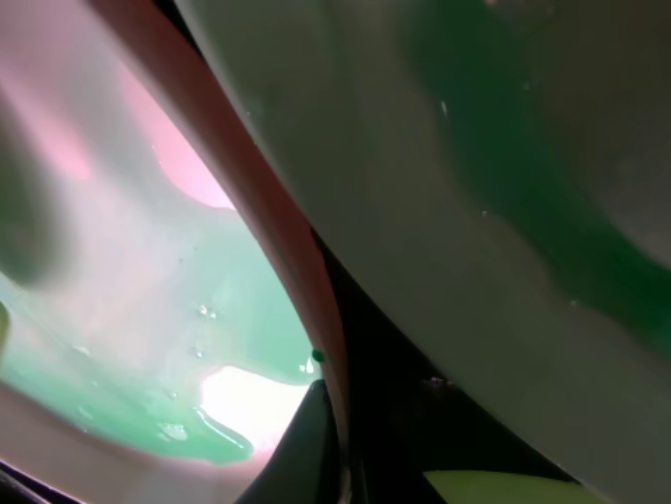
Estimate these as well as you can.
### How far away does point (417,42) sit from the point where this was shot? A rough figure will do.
approximately 51 millimeters

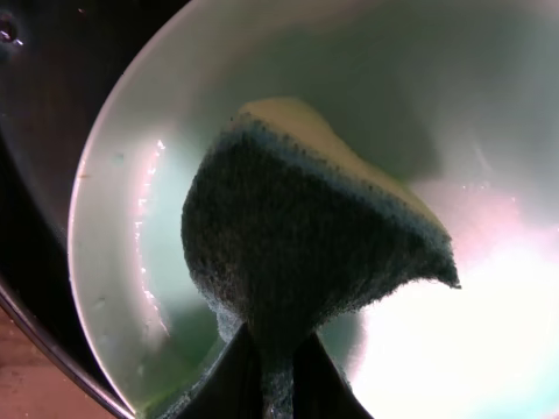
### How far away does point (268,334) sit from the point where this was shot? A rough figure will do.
approximately 80 millimeters

